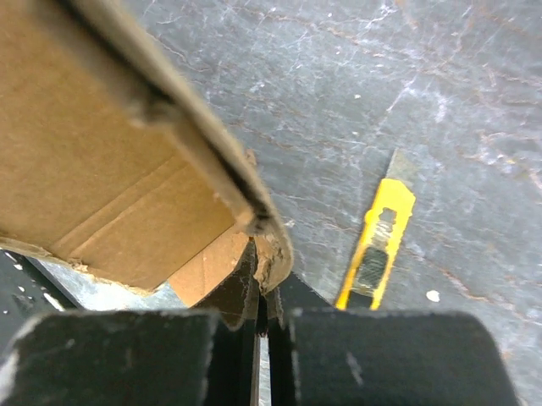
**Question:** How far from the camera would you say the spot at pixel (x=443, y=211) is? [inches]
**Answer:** 8.2 in.

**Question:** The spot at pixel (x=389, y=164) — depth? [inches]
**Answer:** 8.4 in.

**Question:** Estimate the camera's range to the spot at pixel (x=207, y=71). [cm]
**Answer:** 22.4 cm.

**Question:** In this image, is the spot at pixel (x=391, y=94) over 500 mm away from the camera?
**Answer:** No.

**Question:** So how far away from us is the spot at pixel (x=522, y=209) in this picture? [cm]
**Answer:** 20.9 cm.

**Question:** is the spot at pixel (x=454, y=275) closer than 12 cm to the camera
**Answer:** No.

